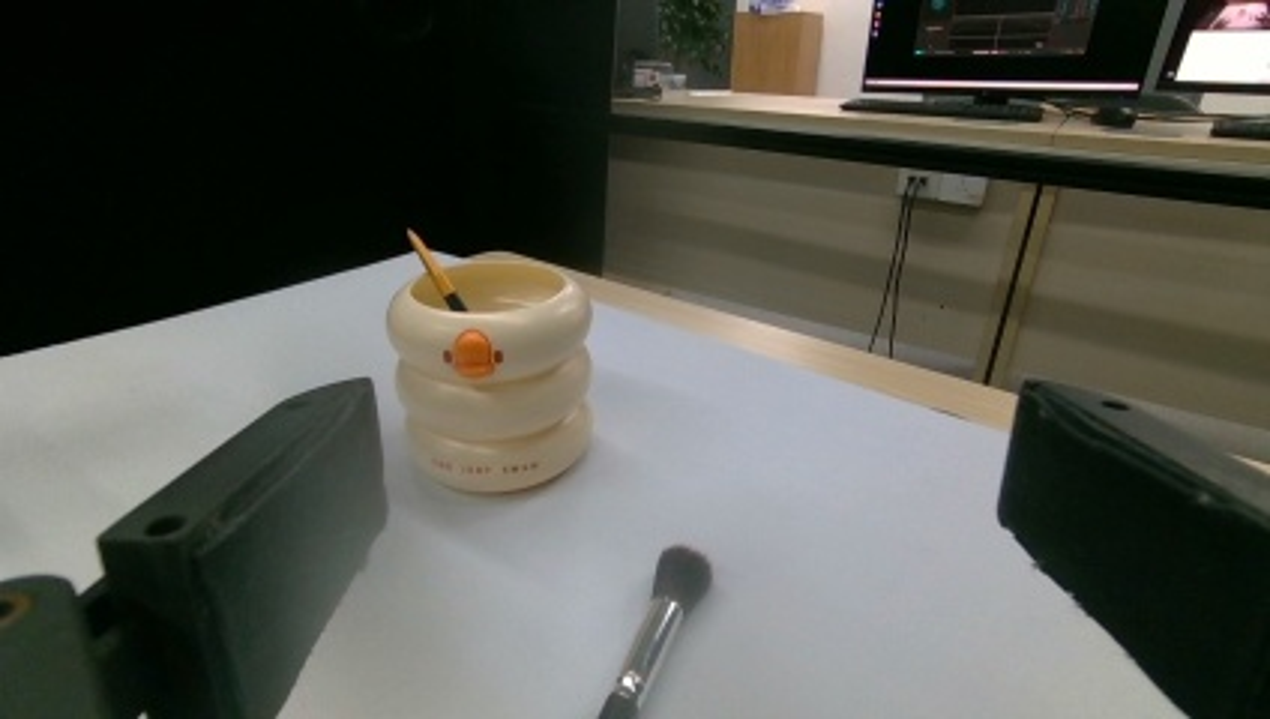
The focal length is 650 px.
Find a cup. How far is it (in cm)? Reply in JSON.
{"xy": [495, 358], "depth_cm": 29.2}
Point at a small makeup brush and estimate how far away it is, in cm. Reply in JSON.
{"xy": [681, 582], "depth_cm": 26.6}
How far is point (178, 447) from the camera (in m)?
0.369
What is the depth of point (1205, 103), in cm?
142.5
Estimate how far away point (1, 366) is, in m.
0.453
